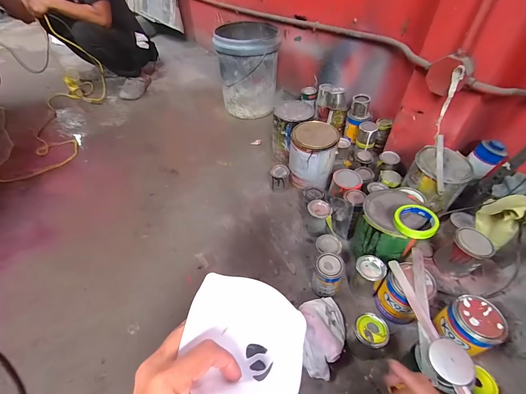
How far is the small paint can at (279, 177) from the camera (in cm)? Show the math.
Endpoints: (279, 164), (279, 191)
True size ≈ 10.5 cm
Size in the image = 191 − 164 = 27 px
Focal length ≈ 280 px
Depth = focal length × true size / size in the image = 280 × 10.5 / 27 = 108.9 cm
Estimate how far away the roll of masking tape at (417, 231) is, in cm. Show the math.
Endpoints: (393, 221), (439, 221)
True size ≈ 11.5 cm
Size in the image = 439 − 393 = 46 px
Depth = focal length × true size / size in the image = 280 × 11.5 / 46 = 70.0 cm
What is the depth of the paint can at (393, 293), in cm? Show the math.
Endpoints: (426, 271), (390, 321)
True size ≈ 16.1 cm
Size in the image = √((426 − 390)² + (321 − 271)²) = 62 px
Depth = focal length × true size / size in the image = 280 × 16.1 / 62 = 72.7 cm
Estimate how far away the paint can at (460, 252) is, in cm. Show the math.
Endpoints: (439, 270), (484, 235)
True size ≈ 16.0 cm
Size in the image = √((484 − 439)² + (270 − 235)²) = 57 px
Depth = focal length × true size / size in the image = 280 × 16.0 / 57 = 78.6 cm
